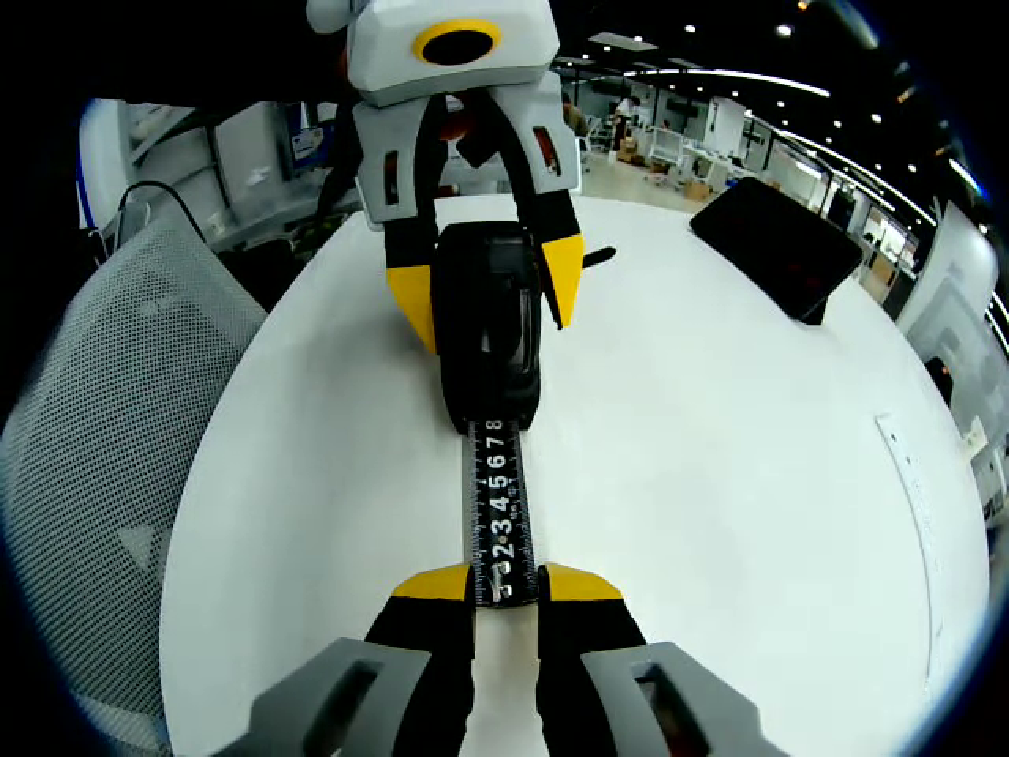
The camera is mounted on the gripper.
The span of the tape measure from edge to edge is 22 mm.
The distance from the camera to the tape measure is 133 mm.
